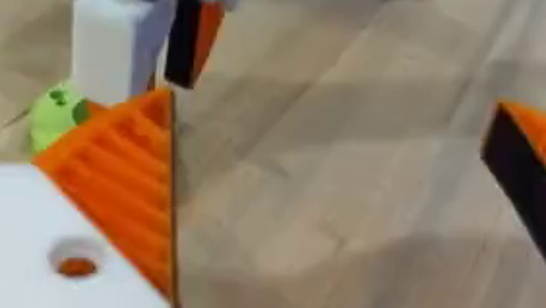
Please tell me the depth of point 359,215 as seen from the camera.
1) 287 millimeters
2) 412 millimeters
2
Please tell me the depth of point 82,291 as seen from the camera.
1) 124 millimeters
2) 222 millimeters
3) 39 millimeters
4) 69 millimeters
1
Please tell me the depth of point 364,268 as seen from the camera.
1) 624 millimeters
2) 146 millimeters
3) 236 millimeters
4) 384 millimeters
4
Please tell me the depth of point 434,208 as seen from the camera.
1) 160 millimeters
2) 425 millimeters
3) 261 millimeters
2
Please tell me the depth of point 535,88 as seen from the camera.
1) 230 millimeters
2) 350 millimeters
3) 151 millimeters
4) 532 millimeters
4
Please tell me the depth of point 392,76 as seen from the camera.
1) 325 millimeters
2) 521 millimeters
2
